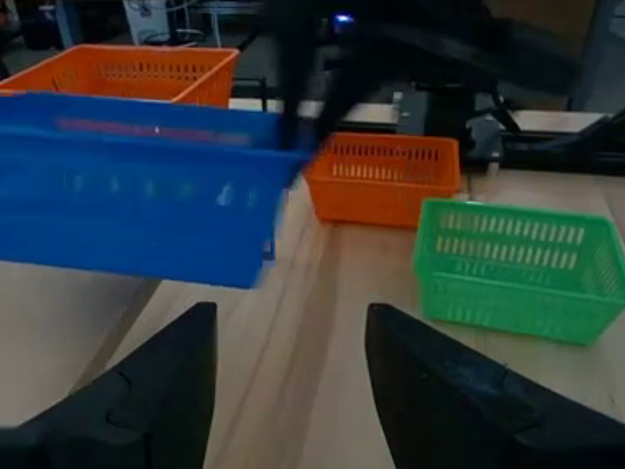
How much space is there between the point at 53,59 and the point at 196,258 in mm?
288

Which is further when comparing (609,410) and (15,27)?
(15,27)

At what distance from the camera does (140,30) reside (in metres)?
3.57

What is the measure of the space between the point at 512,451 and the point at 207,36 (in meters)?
3.74

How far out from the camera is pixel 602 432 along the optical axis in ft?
0.21

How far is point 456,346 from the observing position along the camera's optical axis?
0.09 metres

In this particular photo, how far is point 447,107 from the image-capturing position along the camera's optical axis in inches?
25.71

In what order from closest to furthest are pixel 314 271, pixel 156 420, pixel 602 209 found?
pixel 156 420
pixel 314 271
pixel 602 209

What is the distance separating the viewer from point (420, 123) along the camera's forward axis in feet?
2.29

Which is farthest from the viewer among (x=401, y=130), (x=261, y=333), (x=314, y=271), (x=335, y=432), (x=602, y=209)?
(x=401, y=130)

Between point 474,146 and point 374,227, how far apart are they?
18.0 centimetres

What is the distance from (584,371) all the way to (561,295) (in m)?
0.06

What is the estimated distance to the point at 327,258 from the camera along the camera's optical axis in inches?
20.17

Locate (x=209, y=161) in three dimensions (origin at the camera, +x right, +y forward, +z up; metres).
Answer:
(-0.039, 0.195, 0.027)

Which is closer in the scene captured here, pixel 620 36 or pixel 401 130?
pixel 401 130

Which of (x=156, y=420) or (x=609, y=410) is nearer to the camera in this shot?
(x=156, y=420)

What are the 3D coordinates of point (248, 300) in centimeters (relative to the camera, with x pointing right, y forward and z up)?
(-5.7, 46.0, -5.8)

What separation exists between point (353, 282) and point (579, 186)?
30.8 centimetres

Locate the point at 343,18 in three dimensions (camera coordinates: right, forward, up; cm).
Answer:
(1.2, 21.3, 8.5)

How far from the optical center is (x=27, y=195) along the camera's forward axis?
0.20m

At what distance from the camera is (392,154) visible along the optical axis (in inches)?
24.07

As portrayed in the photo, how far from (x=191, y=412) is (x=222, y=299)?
1.279ft

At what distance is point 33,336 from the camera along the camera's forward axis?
9.17 inches
